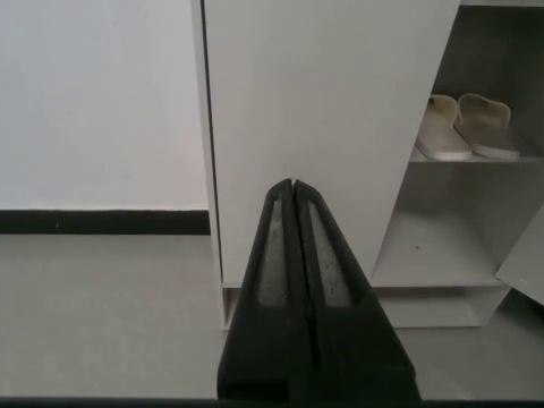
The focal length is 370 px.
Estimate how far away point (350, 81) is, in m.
0.416
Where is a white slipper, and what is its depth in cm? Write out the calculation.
Location: (484, 113)
Endpoints: (456, 122), (510, 129)
Apparent size = √((510 - 456)² + (129 - 122)²) = 54 px
Real size ≈ 9.1 cm
Distance from the camera = focal length × real size / apparent size = 370 × 9.1 / 54 = 62.4 cm
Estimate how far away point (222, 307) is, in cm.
67.5
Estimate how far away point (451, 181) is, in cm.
84.9
